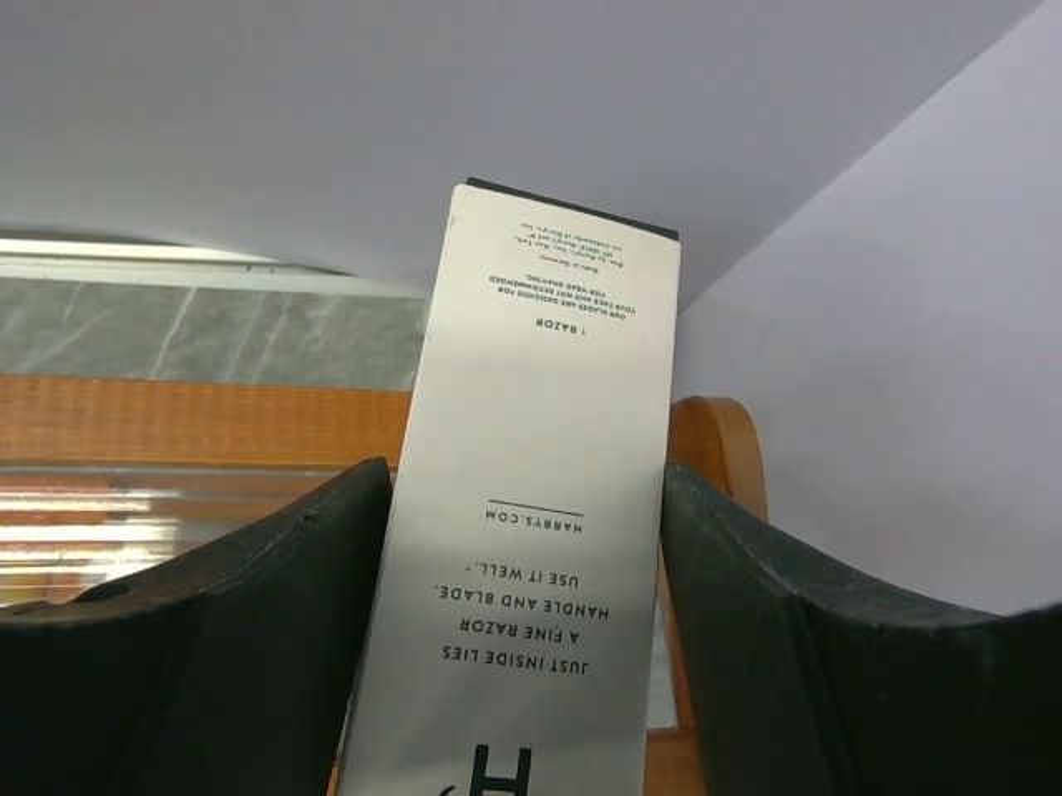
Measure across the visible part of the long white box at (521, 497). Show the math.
Real span ≈ 5.2 cm
Opposite edges: (395, 488), (659, 507)
Span in the image = sqrt((659 - 395)^2 + (507 - 488)^2) = 265 px
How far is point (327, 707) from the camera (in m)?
0.109
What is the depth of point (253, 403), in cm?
15.6
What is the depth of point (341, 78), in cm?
28.4
